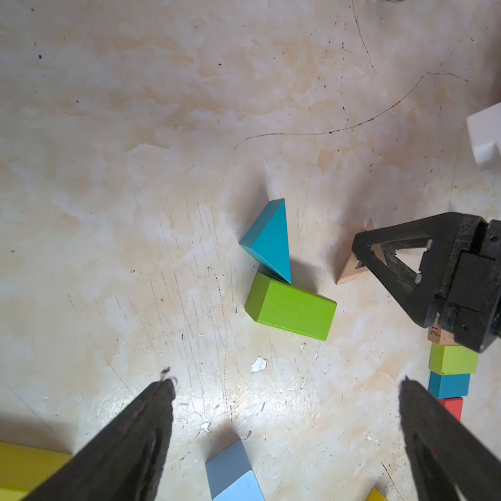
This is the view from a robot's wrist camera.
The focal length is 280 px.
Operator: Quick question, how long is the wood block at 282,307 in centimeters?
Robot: About 6.5cm
